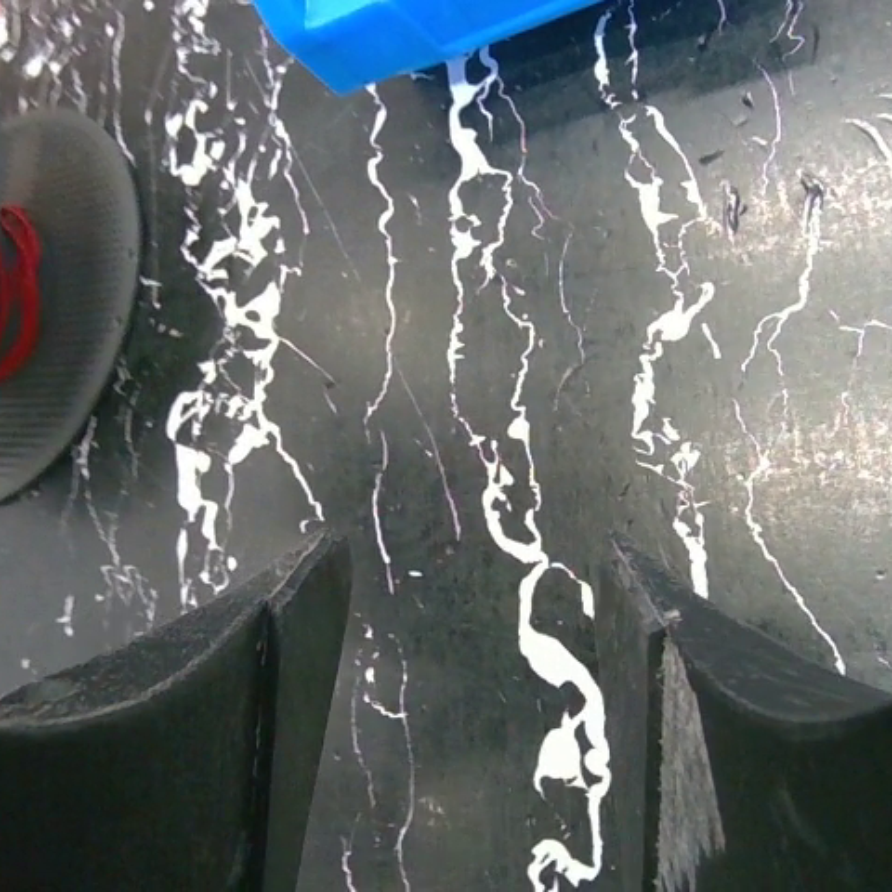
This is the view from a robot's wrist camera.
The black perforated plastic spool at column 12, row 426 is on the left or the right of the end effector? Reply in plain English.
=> For alignment with the black perforated plastic spool at column 12, row 426, the direction of travel is left.
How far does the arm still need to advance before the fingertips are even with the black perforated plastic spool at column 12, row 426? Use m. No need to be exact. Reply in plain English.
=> Projected onto the approach axis, the distance from the fingertips to the black perforated plastic spool at column 12, row 426 comes to 0.17 m.
